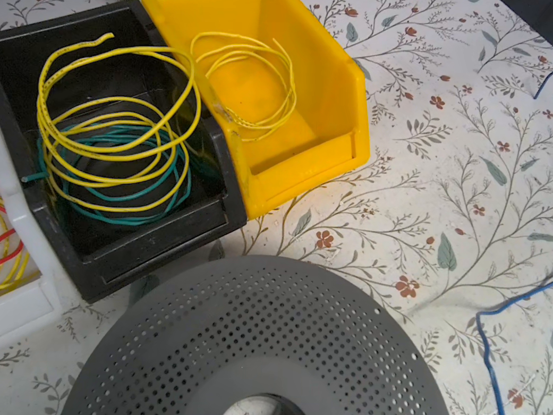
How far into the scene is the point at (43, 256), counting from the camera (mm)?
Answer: The depth is 201 mm.
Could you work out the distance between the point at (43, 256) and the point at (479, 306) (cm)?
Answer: Somewhere around 31.7 cm.
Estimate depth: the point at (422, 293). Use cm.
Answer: Depth: 29.0 cm.
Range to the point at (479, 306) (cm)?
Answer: 29.1 cm, roughly.
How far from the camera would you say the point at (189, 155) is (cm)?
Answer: The camera is 29.0 cm from the point at (189, 155).
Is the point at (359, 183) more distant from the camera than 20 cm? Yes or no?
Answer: Yes
